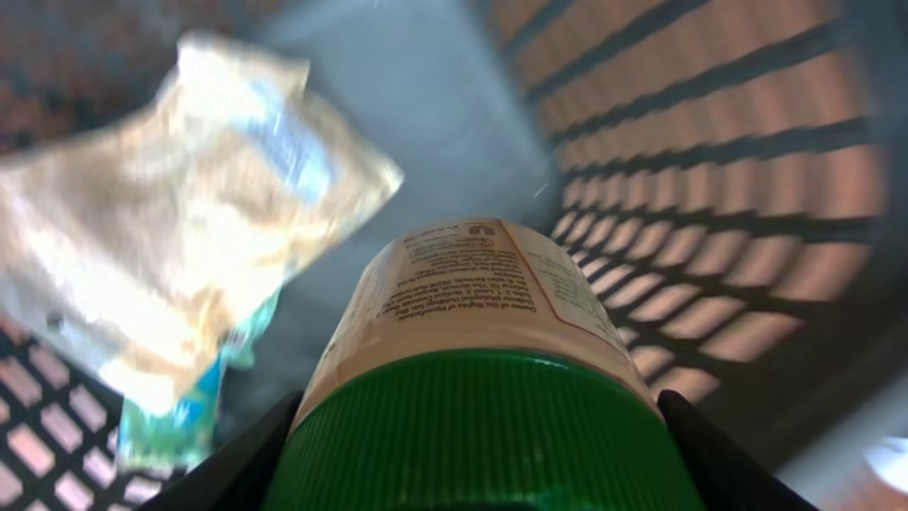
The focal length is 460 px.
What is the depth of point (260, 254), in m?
0.28
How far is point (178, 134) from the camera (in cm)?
27.5
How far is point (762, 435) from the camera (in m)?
0.14
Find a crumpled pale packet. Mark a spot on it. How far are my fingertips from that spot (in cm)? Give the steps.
Where the fingertips would meet: at (451, 419), depth ~ 9.5 cm
Crumpled pale packet: at (172, 213), depth ~ 26.8 cm
Ahead = object depth - fingertip depth = 26.8 - 9.5 = 17.3 cm
Right of the fingertips ~ -16.5 cm
Down from the fingertips ~ -5.9 cm
Total distance = sqrt(ahead**2 + right**2 + down**2) = sqrt(17.3**2 + (-16.5)**2 + (-5.9)**2) = 24.6 cm
